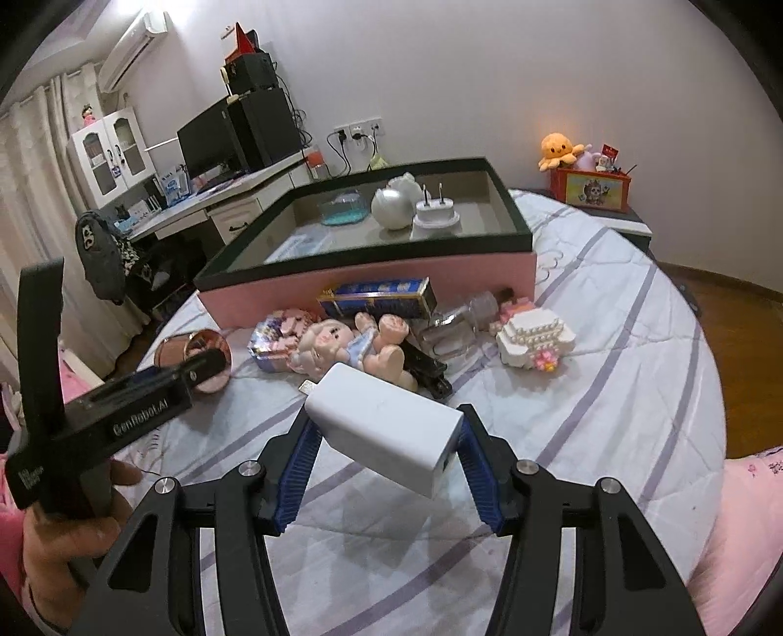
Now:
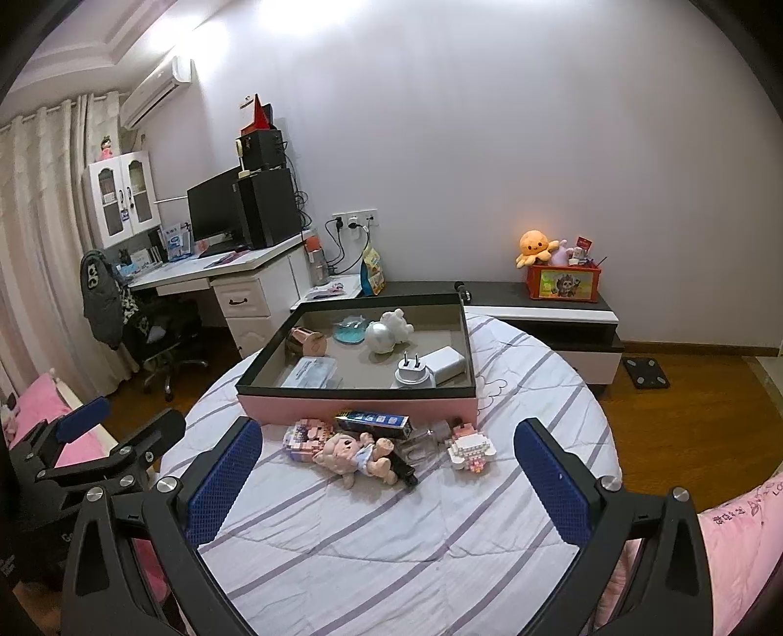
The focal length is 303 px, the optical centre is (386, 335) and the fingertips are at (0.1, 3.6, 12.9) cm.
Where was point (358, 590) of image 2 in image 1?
[352, 591]
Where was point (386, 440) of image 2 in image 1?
[395, 318]
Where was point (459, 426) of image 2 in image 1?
[509, 302]
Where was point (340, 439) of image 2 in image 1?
[324, 327]
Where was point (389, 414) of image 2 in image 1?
[399, 280]
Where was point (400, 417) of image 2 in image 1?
[416, 280]
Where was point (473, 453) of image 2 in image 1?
[541, 337]
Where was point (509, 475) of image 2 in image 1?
[595, 377]
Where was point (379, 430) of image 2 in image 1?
[384, 304]
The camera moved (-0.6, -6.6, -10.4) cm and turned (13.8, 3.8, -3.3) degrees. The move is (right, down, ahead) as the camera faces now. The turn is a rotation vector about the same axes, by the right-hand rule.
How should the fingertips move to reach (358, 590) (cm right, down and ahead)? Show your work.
Match in image 1: (352, 591)
Lens distortion: too large to triangulate
Depth by eye ≈ 16.9 cm
Right of the camera ≈ -2.1 cm
Down from the camera ≈ 19.5 cm
From the fingertips = (right, down, depth) - fingertips = (-2.1, 19.5, 16.9) - (0.1, 3.6, 12.9) = (-2.2, 15.9, 4.0) cm
Between the fingers? no
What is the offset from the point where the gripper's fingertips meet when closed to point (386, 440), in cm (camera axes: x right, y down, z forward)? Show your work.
Match in image 1: (395, 318)
Lens distortion: too large to triangulate
Depth by eye ≈ 26.5 cm
Right of the camera ≈ 0.0 cm
Down from the camera ≈ 9.5 cm
From the fingertips = (right, down, depth) - fingertips = (0.0, 9.5, 26.5) - (0.1, 3.6, 12.9) = (-0.1, 5.9, 13.6) cm
Between the fingers? no
